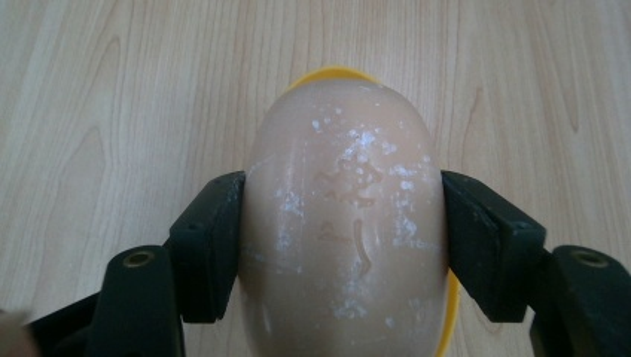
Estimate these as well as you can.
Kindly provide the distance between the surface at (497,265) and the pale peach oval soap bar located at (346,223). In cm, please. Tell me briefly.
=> Approximately 3.4 centimeters.
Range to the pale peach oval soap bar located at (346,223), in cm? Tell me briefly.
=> Approximately 6.8 centimeters.
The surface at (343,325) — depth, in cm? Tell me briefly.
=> 6.6 centimeters, roughly.
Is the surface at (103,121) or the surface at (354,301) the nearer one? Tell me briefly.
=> The surface at (354,301).
